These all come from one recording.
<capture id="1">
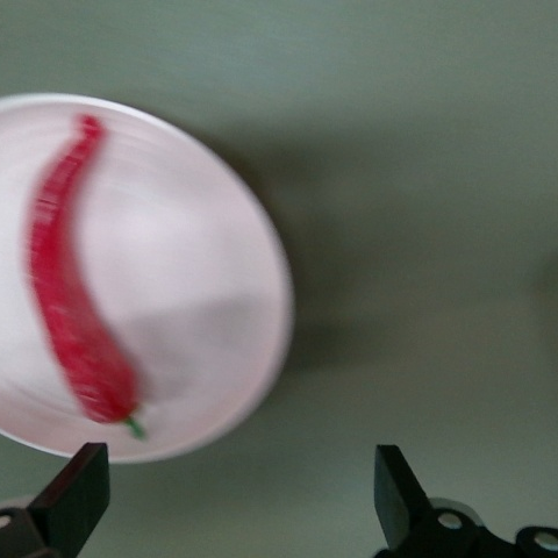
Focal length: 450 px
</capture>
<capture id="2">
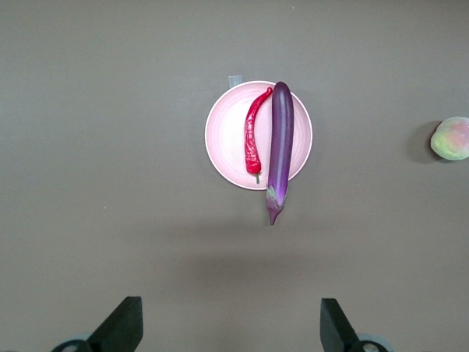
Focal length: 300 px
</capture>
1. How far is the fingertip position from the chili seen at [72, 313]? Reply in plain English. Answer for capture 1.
Close to 11.1 centimetres.
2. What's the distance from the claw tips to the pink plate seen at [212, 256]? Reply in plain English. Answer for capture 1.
Estimated at 9.6 centimetres.
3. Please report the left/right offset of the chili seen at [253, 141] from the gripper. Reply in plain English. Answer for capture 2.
Should be 1.3 centimetres right.
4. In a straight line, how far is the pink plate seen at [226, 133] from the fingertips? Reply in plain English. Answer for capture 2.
The fingertips are 43.4 centimetres from the pink plate seen at [226, 133].
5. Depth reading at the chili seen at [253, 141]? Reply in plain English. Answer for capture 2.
It's 55.1 centimetres away.
